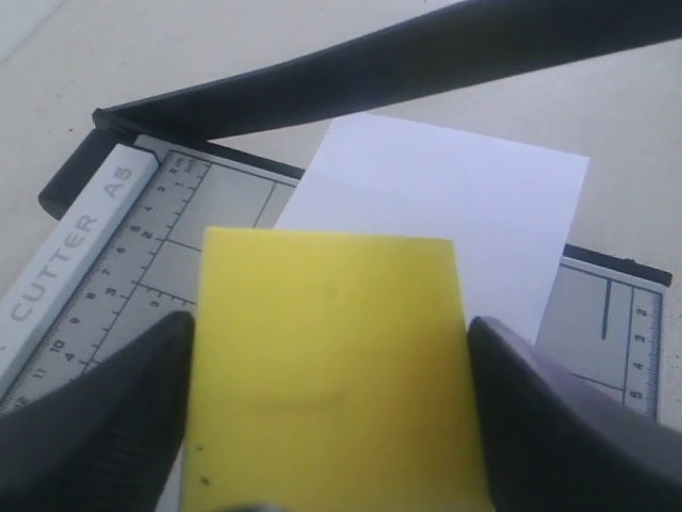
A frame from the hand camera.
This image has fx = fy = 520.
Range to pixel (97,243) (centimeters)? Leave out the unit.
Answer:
19.9
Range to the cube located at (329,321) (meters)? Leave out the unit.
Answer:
0.107
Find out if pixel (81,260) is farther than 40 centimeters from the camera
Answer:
No.
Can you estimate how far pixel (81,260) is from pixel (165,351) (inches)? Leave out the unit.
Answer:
4.6
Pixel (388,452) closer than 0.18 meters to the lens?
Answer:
Yes.
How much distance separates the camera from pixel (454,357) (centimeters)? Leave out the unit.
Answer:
10.9
